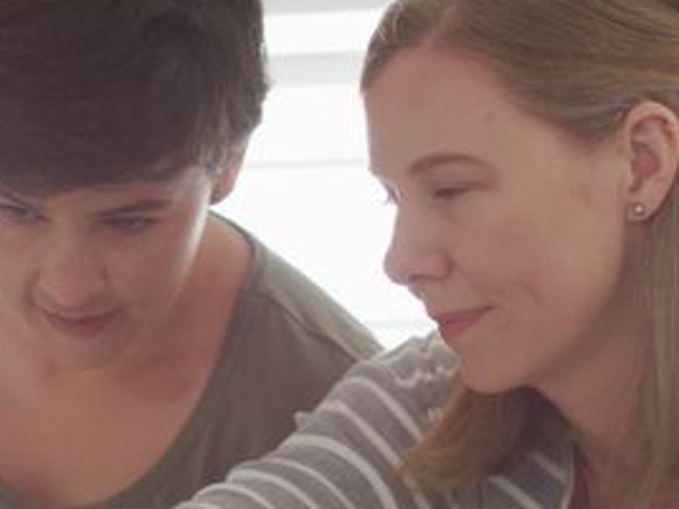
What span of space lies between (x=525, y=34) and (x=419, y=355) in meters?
0.23

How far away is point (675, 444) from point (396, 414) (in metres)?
0.19

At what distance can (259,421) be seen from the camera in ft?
4.47

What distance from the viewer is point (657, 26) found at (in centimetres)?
110

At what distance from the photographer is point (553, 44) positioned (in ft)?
3.55

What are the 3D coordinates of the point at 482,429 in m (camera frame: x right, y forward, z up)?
(0.08, 1.14, -0.10)

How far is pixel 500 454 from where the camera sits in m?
1.16

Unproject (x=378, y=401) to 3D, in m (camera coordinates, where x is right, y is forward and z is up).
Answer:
(0.02, 1.20, -0.09)

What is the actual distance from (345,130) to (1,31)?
1.99m

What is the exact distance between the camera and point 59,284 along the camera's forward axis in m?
1.27

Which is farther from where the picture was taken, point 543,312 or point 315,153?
point 315,153

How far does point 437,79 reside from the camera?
1.09 m

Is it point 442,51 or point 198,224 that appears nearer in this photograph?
point 442,51

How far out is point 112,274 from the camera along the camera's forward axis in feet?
4.20

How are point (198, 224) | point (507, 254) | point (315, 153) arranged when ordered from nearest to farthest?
1. point (507, 254)
2. point (198, 224)
3. point (315, 153)

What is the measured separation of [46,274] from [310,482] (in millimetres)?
234

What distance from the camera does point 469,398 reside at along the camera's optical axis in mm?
1149

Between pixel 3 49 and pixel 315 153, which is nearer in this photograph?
pixel 3 49

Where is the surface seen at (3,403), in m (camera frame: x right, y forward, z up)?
(-0.24, 1.47, -0.11)

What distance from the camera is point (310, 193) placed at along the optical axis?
10.3 feet

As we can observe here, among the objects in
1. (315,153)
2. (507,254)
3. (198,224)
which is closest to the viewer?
(507,254)

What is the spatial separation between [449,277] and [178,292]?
0.35 m

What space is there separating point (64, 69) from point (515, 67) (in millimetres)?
271
